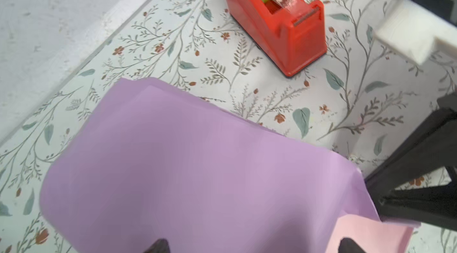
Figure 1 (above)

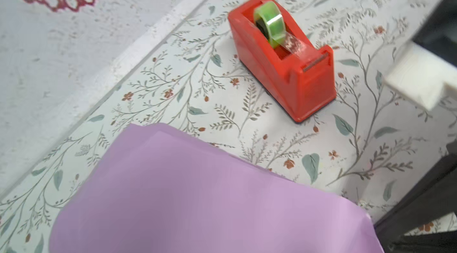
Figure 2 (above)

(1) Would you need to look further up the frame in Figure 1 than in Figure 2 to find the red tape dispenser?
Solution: yes
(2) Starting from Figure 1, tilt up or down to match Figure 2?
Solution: up
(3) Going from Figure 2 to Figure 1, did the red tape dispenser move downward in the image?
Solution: no
